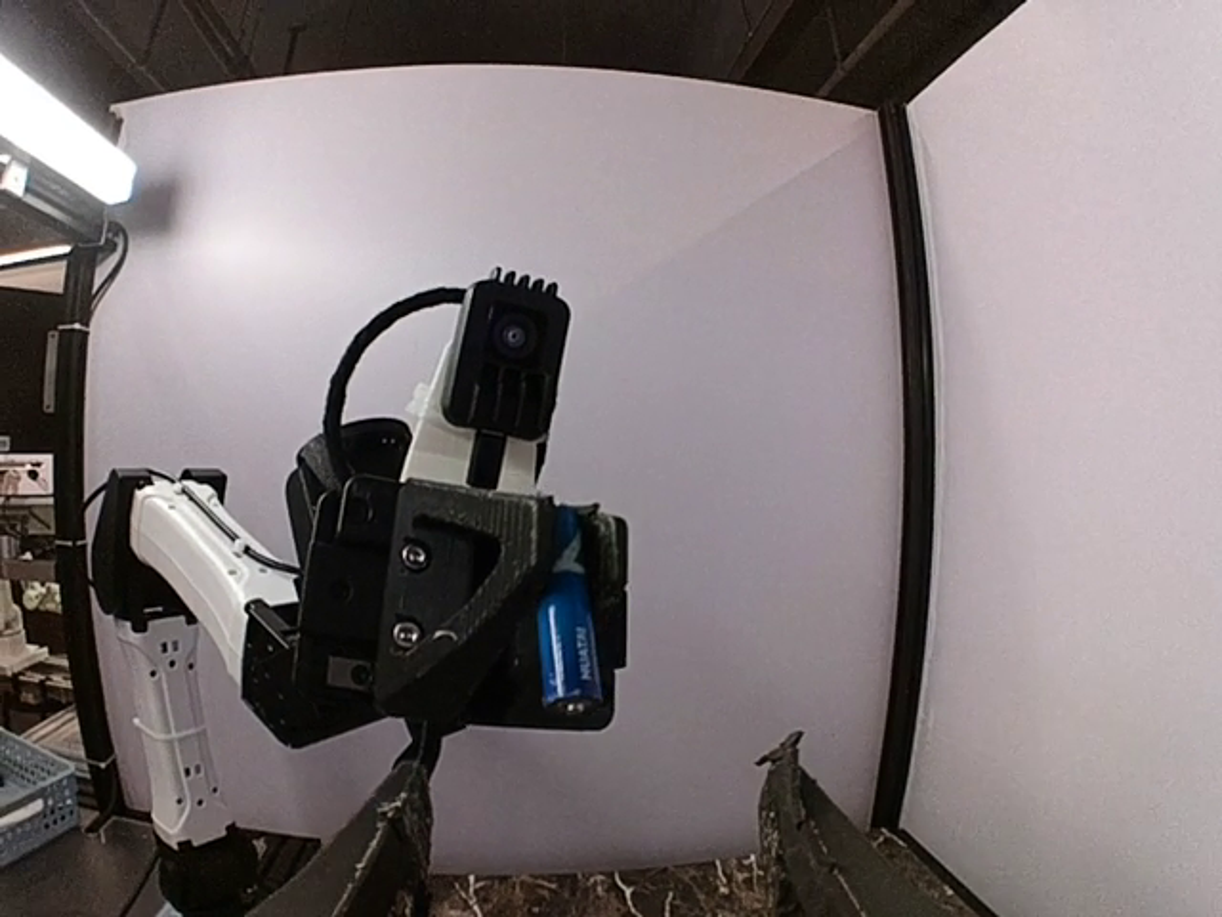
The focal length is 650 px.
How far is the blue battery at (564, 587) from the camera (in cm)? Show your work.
Physical span ≈ 4.1 cm
Edge pixels: (559, 507), (573, 712)
Apparent span = √((573 - 559)² + (712 - 507)²) = 205 px
Distance from the camera = focal length · physical span / apparent span = 650 · 4.1 / 205 = 13.0 cm
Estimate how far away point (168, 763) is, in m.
0.400
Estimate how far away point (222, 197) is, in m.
0.632
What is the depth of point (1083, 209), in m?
0.444
